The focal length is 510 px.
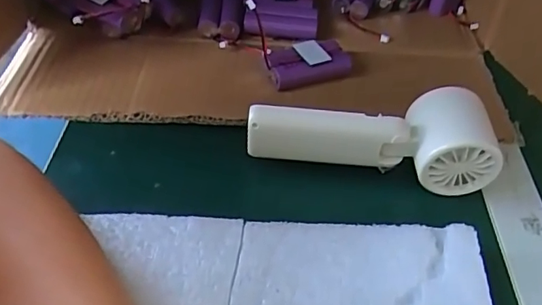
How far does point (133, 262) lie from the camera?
291 mm

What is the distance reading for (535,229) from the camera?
33.1 centimetres

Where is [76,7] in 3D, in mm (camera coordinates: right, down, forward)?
(-160, -120, 430)

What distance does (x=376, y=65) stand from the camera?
0.445 m

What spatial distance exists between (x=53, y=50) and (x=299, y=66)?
0.703 ft

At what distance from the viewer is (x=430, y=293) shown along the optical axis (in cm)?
28.2

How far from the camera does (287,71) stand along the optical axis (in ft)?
1.311

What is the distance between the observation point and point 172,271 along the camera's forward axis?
28.9 centimetres

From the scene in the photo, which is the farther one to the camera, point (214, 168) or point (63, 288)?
point (214, 168)

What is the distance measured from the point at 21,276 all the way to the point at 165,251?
86mm

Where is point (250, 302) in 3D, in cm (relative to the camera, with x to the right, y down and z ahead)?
(-1.1, 8.0, 27.9)

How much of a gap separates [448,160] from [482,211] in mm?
50

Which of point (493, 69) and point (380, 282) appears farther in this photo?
point (493, 69)

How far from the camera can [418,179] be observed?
0.339m

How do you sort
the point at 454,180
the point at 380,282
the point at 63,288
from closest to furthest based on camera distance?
the point at 63,288
the point at 380,282
the point at 454,180

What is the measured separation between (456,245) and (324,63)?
17.4 cm

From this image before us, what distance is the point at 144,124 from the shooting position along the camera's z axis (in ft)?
1.260

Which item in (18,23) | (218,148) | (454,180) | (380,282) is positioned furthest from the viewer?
(18,23)

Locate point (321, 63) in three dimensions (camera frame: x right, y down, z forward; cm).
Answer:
(4.0, -7.0, 40.1)

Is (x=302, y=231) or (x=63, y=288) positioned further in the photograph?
(x=302, y=231)

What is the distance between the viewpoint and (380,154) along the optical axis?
341 mm

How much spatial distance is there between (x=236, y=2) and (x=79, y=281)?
1.027 feet

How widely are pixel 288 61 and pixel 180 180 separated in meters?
0.130
